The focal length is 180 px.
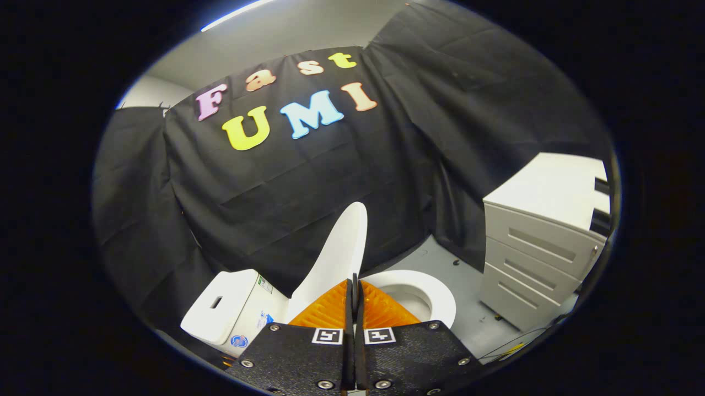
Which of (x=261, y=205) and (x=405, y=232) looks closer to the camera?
(x=261, y=205)

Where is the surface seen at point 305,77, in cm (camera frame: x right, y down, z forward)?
(-37.2, -107.2, 106.0)

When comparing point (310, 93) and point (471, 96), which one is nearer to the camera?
point (471, 96)

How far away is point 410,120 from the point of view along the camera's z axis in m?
1.15

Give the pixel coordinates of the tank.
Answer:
(222, 308)

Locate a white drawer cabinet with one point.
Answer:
(537, 248)

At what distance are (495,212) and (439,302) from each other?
11.15 inches

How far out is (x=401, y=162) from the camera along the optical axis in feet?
4.13

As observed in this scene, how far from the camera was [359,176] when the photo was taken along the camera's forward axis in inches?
46.18

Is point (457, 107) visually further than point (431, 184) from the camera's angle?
No

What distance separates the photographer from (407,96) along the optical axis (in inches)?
40.02

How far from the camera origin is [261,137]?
40.44 inches

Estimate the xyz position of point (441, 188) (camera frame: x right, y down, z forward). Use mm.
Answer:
(632, -87, 1175)

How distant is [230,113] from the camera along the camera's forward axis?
0.94m

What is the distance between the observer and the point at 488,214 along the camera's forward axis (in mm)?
379

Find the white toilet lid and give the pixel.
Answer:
(340, 254)

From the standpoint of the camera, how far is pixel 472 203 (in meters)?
0.97

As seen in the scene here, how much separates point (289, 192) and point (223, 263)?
71.7 centimetres

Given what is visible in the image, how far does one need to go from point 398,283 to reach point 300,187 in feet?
2.88

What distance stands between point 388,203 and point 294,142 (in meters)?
0.79
